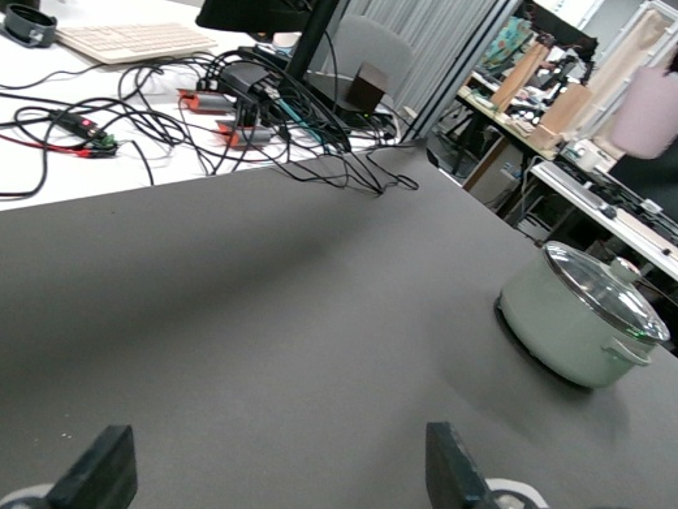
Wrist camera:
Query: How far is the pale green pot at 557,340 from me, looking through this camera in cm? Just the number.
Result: 80.9
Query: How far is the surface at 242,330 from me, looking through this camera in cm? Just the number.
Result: 55.0
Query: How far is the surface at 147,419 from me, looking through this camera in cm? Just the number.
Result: 41.0
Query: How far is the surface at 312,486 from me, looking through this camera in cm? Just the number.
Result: 44.6
